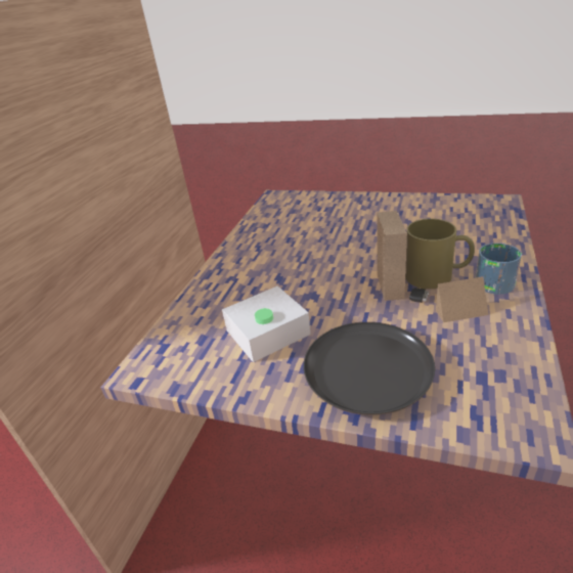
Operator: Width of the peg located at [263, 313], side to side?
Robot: 3 centimeters.
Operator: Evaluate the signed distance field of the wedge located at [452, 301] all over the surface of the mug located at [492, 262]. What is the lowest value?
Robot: 4 centimeters.
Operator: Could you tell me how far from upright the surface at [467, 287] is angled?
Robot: 31 deg.
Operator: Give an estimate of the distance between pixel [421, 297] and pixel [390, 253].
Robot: 11 centimeters.
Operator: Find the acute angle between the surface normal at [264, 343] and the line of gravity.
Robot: 90 deg.
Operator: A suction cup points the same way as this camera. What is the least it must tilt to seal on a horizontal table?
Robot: 56 deg.
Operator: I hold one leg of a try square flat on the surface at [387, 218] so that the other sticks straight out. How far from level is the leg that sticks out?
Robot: 90 deg.
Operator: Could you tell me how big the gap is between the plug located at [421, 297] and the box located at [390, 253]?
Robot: 1 centimeter.
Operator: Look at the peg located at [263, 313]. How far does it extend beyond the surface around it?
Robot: 1 centimeter.
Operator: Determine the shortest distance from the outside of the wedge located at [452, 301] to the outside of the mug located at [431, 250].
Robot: 6 centimeters.
